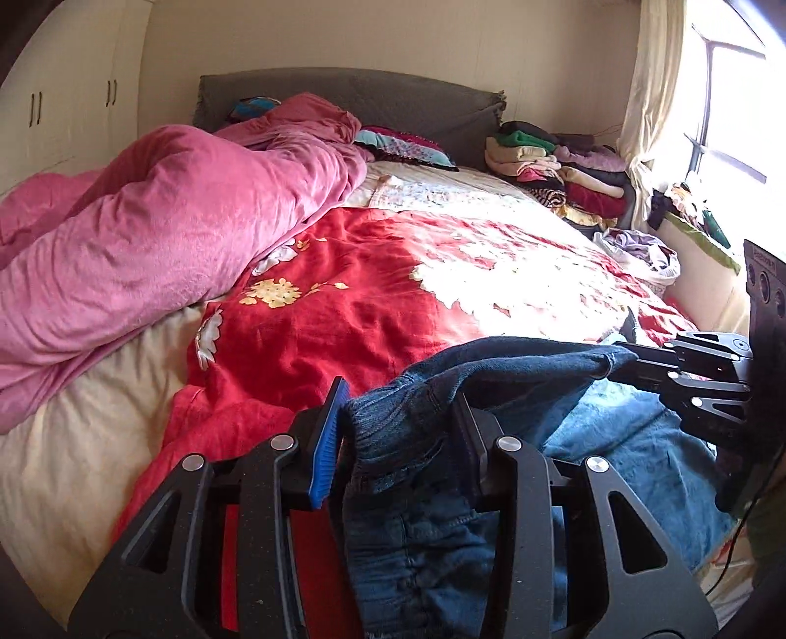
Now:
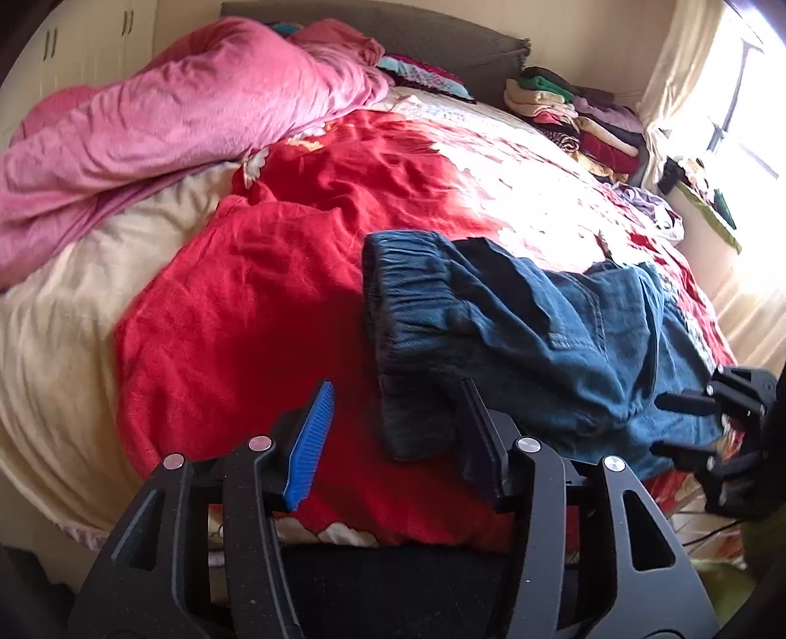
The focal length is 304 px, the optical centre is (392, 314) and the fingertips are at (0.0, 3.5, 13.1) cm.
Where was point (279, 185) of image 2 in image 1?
[237, 368]
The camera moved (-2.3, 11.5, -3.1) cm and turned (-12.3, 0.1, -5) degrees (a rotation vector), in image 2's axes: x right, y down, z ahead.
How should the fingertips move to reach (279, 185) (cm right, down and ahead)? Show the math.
In image 1: (237, 368)
Lens distortion: too large to triangulate
Estimated depth ~ 27.8 cm
Right of the camera ~ -11.7 cm
Down from the camera ~ -13.3 cm
From the fingertips = (right, down, depth) - fingertips = (-11.7, -13.3, 27.8) - (0.0, 3.5, 13.1) = (-11.7, -16.8, 14.7) cm
Would the fingertips close on that exact spot? no
